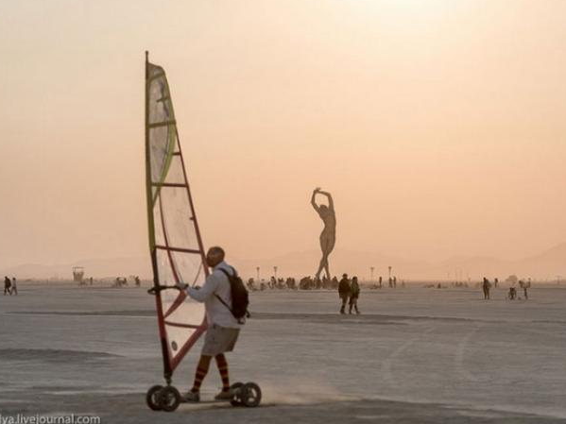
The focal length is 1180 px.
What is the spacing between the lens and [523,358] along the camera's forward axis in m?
22.3

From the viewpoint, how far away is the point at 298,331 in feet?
104

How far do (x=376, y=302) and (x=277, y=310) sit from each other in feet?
62.9

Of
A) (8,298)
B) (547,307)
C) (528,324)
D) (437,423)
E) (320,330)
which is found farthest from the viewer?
(8,298)

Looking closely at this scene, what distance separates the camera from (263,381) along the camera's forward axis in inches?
674

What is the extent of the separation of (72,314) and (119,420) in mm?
32331

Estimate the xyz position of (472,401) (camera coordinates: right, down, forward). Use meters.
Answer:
(2.33, 2.33, 14.42)

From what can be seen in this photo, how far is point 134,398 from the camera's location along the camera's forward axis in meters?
14.5

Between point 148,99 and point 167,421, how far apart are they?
3824 mm

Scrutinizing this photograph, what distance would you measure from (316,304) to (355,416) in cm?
4987

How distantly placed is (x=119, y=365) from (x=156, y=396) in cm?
670

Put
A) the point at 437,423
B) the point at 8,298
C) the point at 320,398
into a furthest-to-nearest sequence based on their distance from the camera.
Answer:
the point at 8,298 > the point at 320,398 > the point at 437,423

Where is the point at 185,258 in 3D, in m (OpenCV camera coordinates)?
(-1.15, 0.55, 13.93)

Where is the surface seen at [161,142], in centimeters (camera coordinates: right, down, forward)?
(-143, -82, 1378)

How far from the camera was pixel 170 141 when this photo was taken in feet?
45.4

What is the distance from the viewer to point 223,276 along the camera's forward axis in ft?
44.5

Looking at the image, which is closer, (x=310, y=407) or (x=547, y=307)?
(x=310, y=407)

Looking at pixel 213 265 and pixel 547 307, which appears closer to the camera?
pixel 213 265

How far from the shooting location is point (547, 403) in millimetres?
14299

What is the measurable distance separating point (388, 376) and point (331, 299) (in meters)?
56.5

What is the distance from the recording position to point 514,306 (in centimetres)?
6288

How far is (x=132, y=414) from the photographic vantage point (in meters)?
12.9
